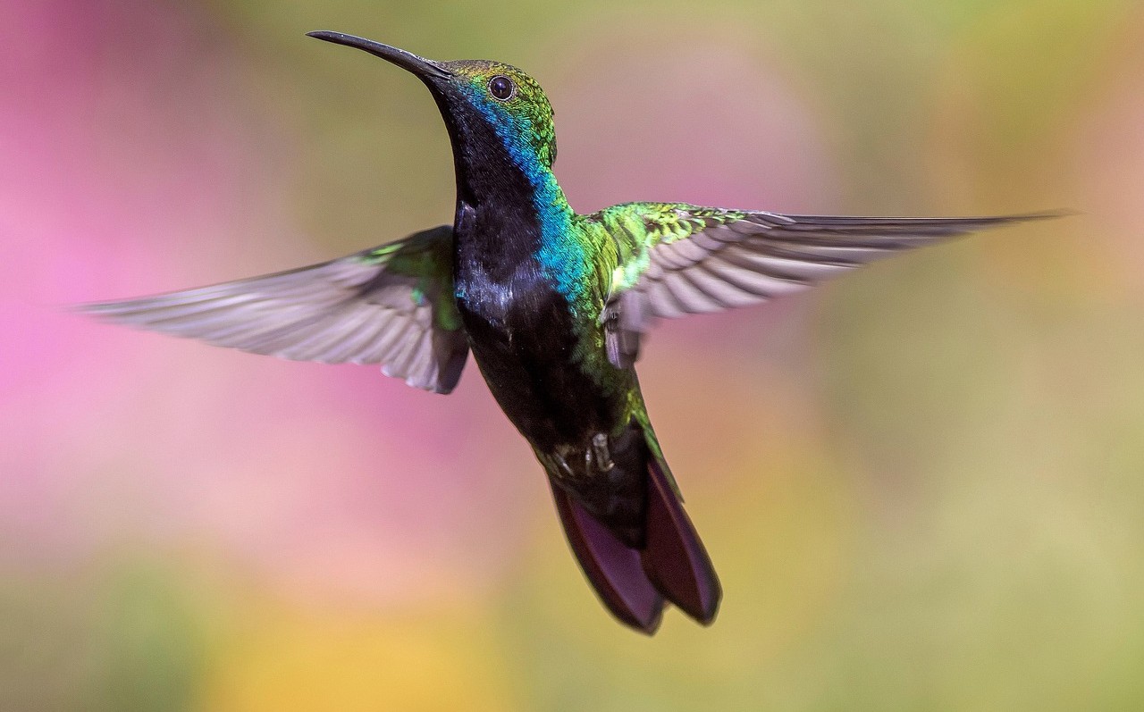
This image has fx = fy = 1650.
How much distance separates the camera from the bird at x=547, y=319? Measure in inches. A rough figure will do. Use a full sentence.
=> The estimated depth of the bird at x=547, y=319 from the camera is 10 in.
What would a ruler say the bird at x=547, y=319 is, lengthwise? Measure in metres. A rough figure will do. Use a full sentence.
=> Based on the photo, the length of the bird at x=547, y=319 is estimated at 0.15 m.
